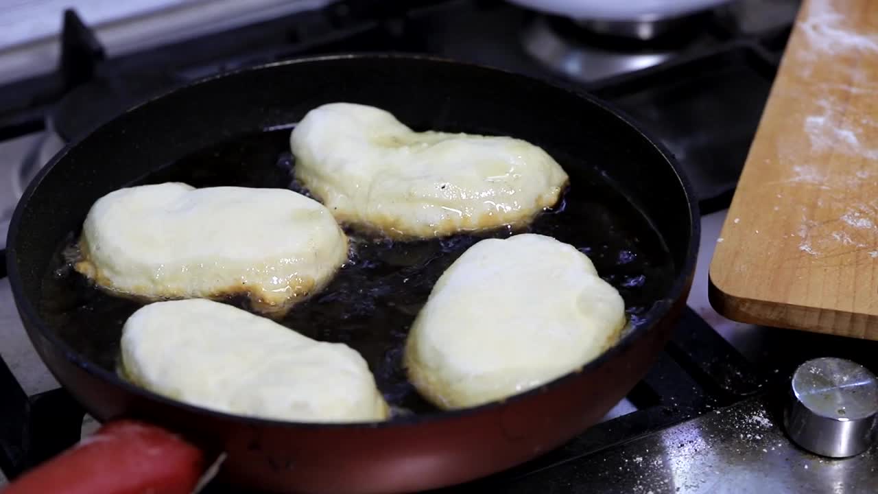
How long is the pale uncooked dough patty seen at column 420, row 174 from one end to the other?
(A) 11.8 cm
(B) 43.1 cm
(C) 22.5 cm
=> (A)
